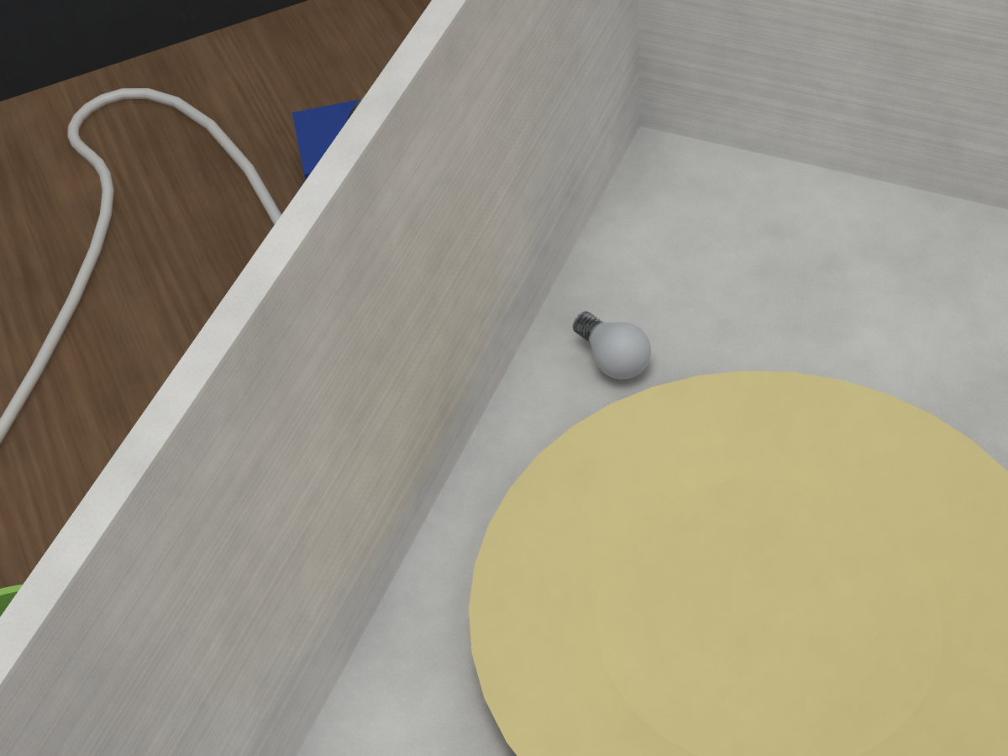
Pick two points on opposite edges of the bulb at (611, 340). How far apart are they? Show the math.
Real size: about 2.2 cm
Opposite edges: (594, 358), (629, 323)
Size in the image = sqrt((629 - 594)^2 + (358 - 323)^2) = 49 px
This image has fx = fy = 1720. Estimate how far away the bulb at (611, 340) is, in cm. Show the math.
Depth = focal length * real size / size in the image = 1720 * 2.2 / 49 = 77.2 cm
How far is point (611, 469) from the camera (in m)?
0.761
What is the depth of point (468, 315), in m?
0.747
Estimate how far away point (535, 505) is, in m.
0.749
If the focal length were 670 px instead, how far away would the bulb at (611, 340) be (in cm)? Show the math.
Depth = focal length * real size / size in the image = 670 * 2.2 / 49 = 30.1 cm
